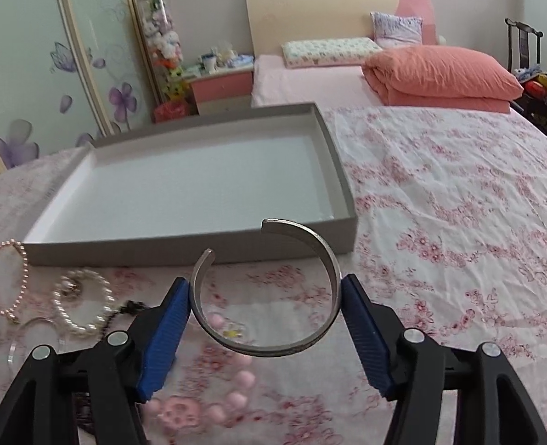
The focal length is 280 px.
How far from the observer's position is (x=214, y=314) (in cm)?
17.5

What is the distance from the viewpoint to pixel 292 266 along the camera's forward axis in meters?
0.196

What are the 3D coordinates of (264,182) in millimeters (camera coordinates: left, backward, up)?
(9, -267, 38)

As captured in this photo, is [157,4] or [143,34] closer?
[157,4]

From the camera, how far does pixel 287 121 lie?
0.333 metres

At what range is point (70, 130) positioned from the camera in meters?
1.146

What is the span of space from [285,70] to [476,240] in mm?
1657

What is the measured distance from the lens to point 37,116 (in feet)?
2.926

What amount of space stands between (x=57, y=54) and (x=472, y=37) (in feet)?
10.298

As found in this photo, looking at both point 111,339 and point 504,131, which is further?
point 504,131

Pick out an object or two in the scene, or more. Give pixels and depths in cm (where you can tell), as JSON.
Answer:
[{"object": "flowered bedspread", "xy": [473, 232], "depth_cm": 19.1}, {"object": "silver cuff bangle", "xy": [267, 344]}]

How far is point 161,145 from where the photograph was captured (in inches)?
13.67

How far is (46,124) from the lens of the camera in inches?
37.83

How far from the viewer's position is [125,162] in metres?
0.341

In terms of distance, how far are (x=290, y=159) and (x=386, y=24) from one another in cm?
205.0

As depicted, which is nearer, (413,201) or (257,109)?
(413,201)

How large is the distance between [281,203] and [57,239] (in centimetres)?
24.5

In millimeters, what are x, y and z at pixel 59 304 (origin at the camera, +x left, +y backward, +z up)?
(179, -181, -72)
